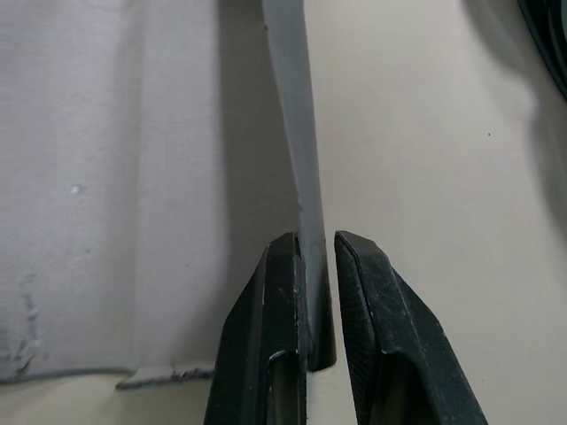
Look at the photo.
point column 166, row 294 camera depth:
0.102 m
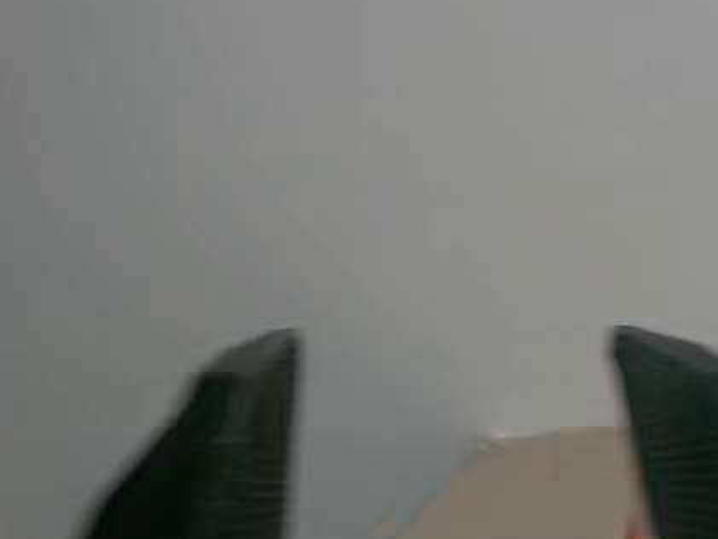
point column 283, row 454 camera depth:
0.090 m
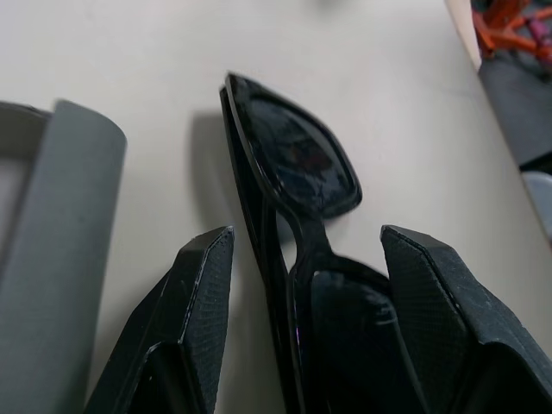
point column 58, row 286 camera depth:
0.074 m
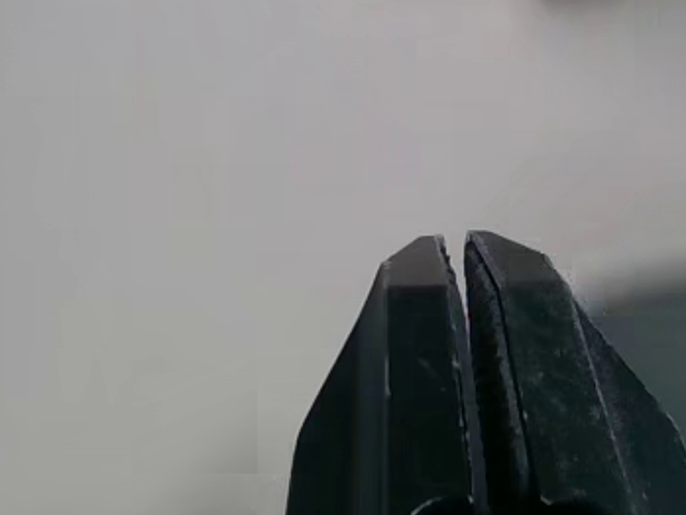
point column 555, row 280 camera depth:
0.078 m
